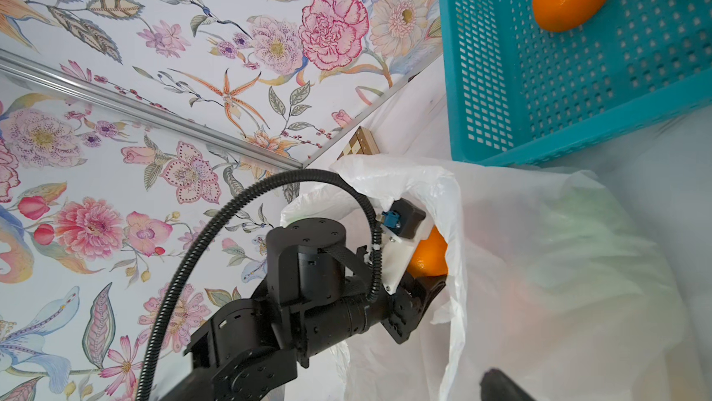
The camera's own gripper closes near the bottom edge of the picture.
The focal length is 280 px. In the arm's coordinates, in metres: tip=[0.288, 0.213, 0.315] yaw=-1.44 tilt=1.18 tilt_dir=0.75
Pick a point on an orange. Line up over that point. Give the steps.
Orange: pixel (563, 10)
Going straight down, the gripper lands at: (603, 359)
Gap right in the picture: about 0.071 m (measured in the arm's xy plane; from this camera angle, the point appears left of the landing spot)
Gap up in the picture: about 0.331 m
Picture right, in the arm's axes = (cos(yaw), sin(yaw)) = (cos(-1.44), sin(-1.44)) = (0.130, -0.991)
Picture up, in the arm's axes = (-sin(yaw), cos(yaw)) = (0.991, 0.130)
Move = gap right * picture right + gap up * picture up = 0.071 * (0.130, -0.991) + 0.331 * (0.991, 0.130) = (0.337, -0.027) m
Target = tip + move = (0.288, 0.213) + (0.337, -0.027) = (0.625, 0.186) m
Distance to move = sqrt(0.337^2 + (-0.027)^2) = 0.338 m
Lined up to begin with (within 0.02 m)? 0.338 >= 0.02, so no
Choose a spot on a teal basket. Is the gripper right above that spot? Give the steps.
Teal basket: pixel (544, 92)
Going straight down, the gripper lands at: (603, 359)
Gap right in the picture: about 0.025 m (measured in the arm's xy plane; from this camera angle, the point appears left of the landing spot)
Gap up in the picture: about 0.281 m
Picture right, in the arm's axes = (cos(yaw), sin(yaw)) = (cos(-1.44), sin(-1.44)) = (0.130, -0.991)
Picture up, in the arm's axes = (-sin(yaw), cos(yaw)) = (0.991, 0.130)
Move = gap right * picture right + gap up * picture up = 0.025 * (0.130, -0.991) + 0.281 * (0.991, 0.130) = (0.282, 0.012) m
Target = tip + move = (0.288, 0.213) + (0.282, 0.012) = (0.570, 0.225) m
Distance to move = sqrt(0.282^2 + 0.012^2) = 0.282 m
Lined up (within 0.02 m)? 0.282 >= 0.02, so no
